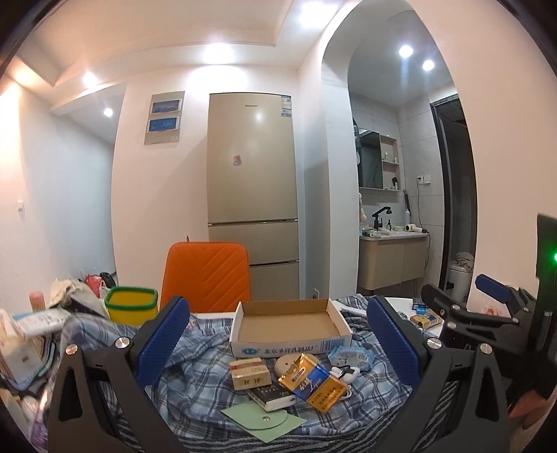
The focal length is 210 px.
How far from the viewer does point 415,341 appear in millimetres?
67

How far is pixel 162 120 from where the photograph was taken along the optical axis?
1444 millimetres

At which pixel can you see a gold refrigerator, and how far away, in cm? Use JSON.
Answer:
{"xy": [252, 181], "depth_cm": 118.3}

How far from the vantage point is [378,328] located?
0.095 meters

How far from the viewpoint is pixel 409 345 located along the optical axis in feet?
0.218

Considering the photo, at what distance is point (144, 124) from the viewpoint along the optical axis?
1.410 m

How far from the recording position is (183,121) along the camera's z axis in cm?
150.0

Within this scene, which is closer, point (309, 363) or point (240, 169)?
point (309, 363)

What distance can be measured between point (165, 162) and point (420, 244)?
7.582ft

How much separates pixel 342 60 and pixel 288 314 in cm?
177.1

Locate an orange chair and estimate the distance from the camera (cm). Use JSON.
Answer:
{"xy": [208, 271], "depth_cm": 76.0}

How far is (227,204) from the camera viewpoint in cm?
116.0

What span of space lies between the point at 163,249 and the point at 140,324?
1346 millimetres

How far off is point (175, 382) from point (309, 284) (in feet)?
5.284

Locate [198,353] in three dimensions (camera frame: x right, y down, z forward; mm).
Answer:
(-154, 227, 347)

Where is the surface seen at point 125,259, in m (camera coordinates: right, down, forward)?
(-1.317, 0.209, 1.484)

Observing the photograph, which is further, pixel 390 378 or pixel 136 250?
pixel 136 250

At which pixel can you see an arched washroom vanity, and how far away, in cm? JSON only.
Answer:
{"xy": [393, 258], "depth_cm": 155.6}

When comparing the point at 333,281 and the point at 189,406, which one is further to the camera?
the point at 333,281

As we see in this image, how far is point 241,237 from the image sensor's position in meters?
1.197
